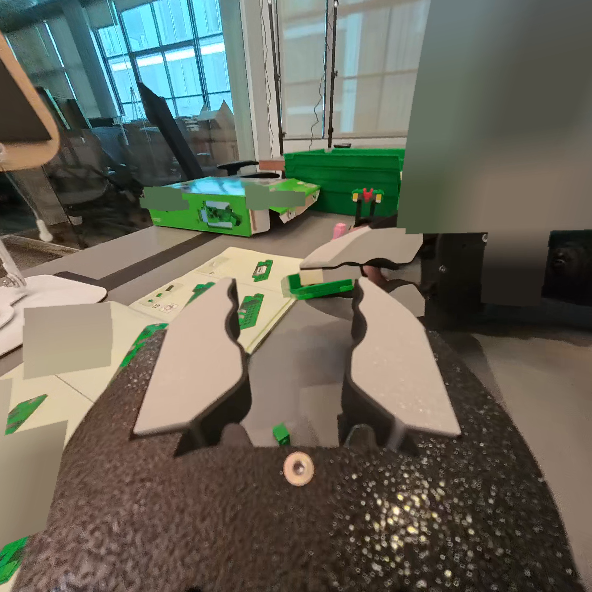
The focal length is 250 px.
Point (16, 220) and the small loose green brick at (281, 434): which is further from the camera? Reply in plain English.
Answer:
Point (16, 220) is more distant.
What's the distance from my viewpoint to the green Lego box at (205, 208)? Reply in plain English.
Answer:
Approximately 0.492 m.
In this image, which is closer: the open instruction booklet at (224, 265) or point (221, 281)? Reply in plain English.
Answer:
point (221, 281)
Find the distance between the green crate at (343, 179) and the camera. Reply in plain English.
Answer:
0.560 m or so.
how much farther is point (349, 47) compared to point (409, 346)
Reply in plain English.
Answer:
The gap is 3.190 m.
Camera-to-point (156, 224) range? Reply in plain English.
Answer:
0.571 m or so.
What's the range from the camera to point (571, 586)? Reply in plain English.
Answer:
0.040 m from the camera.
